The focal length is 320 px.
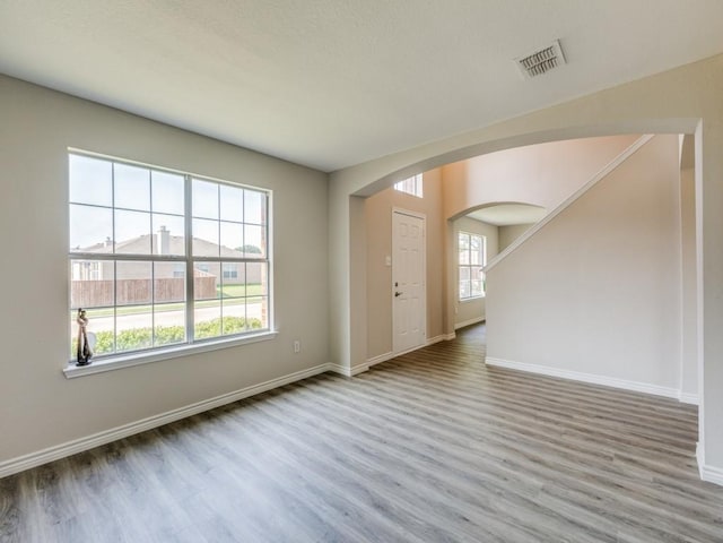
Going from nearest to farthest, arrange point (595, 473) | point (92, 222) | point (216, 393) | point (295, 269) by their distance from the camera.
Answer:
point (595, 473)
point (92, 222)
point (216, 393)
point (295, 269)

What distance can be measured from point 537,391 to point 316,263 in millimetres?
2918

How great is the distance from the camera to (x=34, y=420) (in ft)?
7.23

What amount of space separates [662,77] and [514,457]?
273cm

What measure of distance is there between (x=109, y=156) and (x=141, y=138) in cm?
30

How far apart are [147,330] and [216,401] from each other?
3.08 ft

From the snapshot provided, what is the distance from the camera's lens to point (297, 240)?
393 centimetres

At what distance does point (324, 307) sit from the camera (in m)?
4.26

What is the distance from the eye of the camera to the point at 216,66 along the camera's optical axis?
6.64 feet

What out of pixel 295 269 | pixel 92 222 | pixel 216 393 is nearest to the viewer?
pixel 92 222

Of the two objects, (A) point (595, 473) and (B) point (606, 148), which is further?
(B) point (606, 148)

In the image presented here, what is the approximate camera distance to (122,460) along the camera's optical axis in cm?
225

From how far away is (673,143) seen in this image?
3.28m

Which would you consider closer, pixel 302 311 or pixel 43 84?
pixel 43 84

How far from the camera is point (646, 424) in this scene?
2.68m

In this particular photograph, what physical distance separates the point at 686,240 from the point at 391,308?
330cm

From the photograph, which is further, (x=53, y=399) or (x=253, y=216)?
(x=253, y=216)

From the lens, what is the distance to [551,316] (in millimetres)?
3990

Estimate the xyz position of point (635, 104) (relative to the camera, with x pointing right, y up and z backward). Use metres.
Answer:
(1.88, 1.14, -2.21)

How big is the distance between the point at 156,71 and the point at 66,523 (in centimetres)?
266

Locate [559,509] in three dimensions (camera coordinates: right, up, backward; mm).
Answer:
(1079, -1294, -1750)

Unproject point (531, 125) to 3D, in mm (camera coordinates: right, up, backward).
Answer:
(1379, 1187, -2609)

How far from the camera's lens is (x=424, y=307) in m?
5.51
